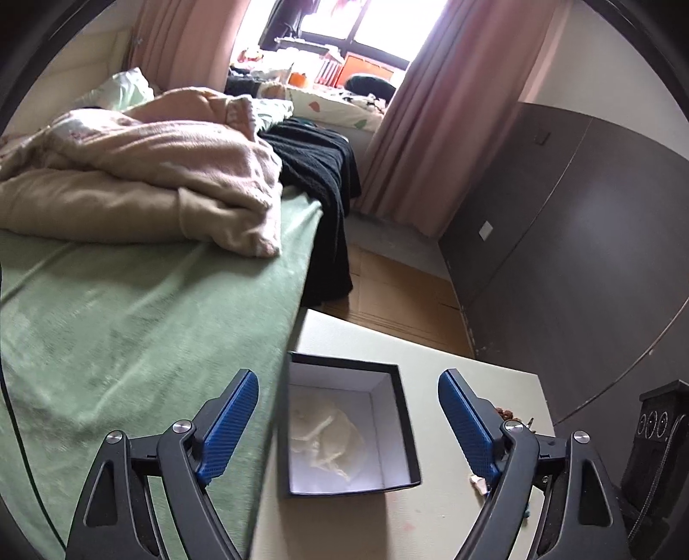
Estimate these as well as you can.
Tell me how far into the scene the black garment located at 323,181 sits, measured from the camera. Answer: 59.7 cm
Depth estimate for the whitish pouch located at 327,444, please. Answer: 21.5 cm
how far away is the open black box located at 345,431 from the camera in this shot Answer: 23.0 cm
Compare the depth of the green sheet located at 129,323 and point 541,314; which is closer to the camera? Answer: the green sheet located at 129,323
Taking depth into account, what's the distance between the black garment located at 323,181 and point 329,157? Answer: 29.1 cm
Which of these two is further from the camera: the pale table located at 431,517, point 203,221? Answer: point 203,221
